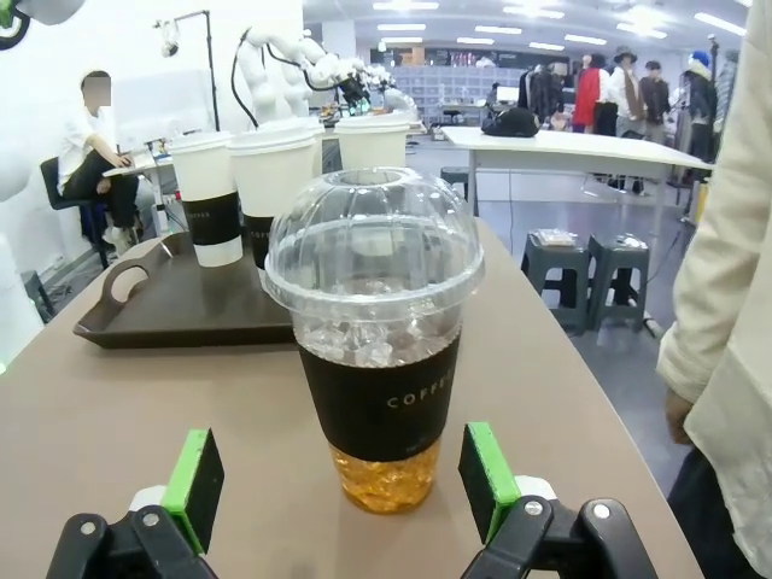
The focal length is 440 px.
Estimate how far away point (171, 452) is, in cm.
26.8
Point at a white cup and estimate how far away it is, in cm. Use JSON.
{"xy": [370, 139], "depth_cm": 47.0}
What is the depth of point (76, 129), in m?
2.174
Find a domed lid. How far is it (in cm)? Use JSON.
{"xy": [374, 244], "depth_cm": 15.4}
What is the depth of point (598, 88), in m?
4.233
